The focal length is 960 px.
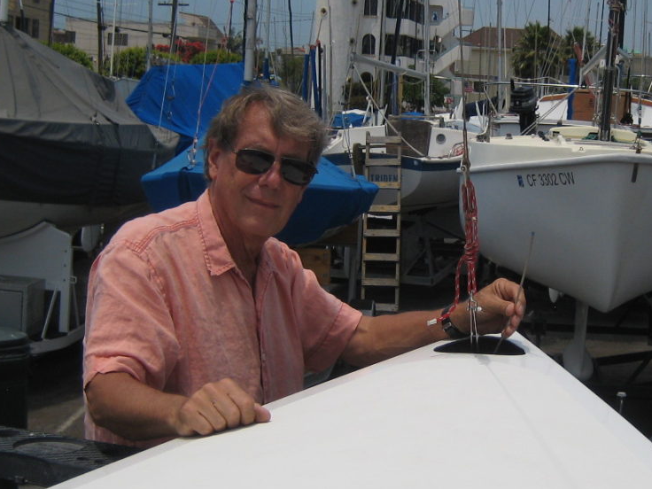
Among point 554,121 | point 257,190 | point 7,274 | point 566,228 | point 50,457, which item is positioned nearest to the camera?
point 50,457

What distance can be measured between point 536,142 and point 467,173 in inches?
216

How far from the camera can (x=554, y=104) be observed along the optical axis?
741 inches

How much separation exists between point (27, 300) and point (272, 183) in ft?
21.3

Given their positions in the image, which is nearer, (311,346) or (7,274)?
(311,346)

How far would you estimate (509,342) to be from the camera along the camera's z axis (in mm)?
2496

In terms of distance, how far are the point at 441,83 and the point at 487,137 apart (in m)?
19.5

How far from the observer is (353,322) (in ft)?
9.64

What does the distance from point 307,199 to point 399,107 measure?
1246 cm

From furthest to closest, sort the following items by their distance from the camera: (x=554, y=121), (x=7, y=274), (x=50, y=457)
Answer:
(x=554, y=121)
(x=7, y=274)
(x=50, y=457)

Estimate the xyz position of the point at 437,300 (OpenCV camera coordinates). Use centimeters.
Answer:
(158, 80, 1361)

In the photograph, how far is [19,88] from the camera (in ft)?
30.8

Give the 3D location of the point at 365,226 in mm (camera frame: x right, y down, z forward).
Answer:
(527, -238, 12763)

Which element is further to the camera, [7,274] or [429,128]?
[429,128]

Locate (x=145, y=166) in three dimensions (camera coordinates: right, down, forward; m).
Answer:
(-1.86, -0.81, 10.40)

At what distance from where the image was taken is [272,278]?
271cm

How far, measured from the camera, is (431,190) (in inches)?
571

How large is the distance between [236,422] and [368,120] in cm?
1536

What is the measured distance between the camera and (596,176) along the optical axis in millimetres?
6758

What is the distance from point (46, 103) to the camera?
9357 millimetres

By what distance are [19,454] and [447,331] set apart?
1.12 meters

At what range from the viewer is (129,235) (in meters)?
2.44
